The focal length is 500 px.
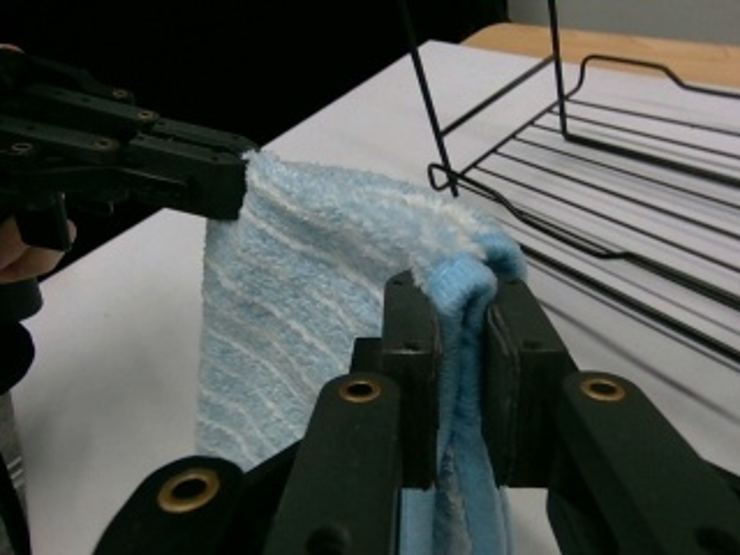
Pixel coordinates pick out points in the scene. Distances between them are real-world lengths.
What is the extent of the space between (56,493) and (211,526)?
0.972ft

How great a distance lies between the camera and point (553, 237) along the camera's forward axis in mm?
290

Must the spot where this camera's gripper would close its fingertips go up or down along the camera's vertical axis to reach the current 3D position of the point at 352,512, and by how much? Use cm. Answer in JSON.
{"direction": "down", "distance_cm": 1.6}

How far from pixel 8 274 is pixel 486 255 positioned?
0.21 meters

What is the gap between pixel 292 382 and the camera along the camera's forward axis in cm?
17.0

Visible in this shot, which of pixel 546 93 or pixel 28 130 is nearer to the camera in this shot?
pixel 28 130

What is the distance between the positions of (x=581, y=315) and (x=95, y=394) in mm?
299

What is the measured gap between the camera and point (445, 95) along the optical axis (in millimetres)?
470

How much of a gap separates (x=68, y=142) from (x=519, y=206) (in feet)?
0.81

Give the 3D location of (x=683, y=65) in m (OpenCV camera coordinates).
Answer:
(0.264, -0.179, 0.401)

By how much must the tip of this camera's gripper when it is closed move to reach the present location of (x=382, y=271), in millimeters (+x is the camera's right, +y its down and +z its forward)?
(-14, -8, 11)

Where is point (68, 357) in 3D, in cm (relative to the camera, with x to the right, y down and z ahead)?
(-21.3, 5.7, 37.2)

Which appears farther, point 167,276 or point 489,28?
point 489,28

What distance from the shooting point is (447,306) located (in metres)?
0.09

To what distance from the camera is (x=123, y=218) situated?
1.35 metres

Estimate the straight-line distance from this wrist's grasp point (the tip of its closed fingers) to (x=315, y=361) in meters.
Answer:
0.06

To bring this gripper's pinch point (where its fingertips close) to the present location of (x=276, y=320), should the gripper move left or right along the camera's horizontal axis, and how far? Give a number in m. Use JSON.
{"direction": "left", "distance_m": 0.049}

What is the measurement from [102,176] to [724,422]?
248 mm

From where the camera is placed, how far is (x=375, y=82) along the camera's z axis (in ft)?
1.79

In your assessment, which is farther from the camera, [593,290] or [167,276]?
[167,276]

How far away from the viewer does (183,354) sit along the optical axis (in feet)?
1.09

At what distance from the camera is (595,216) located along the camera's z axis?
29.2 cm

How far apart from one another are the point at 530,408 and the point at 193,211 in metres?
0.15

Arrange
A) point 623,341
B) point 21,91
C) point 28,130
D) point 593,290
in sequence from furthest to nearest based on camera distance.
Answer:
point 593,290, point 623,341, point 21,91, point 28,130

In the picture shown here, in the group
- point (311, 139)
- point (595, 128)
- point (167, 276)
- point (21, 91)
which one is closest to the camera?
point (21, 91)

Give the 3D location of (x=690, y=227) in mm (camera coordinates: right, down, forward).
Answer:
(176, -27, 262)

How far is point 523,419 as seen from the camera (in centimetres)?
7.5
